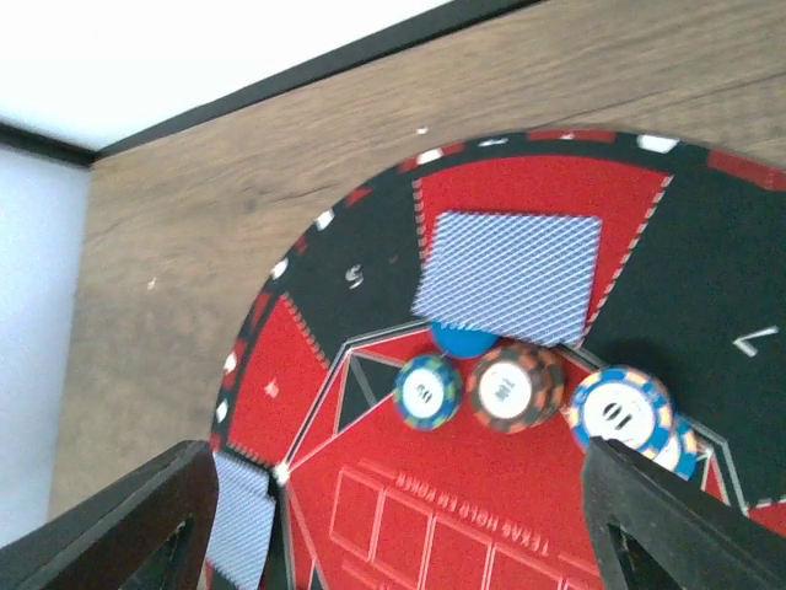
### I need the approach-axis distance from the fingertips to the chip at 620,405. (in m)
0.092 m.

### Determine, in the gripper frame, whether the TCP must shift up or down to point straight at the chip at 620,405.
Down.

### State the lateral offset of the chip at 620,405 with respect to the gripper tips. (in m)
0.094 m to the right.

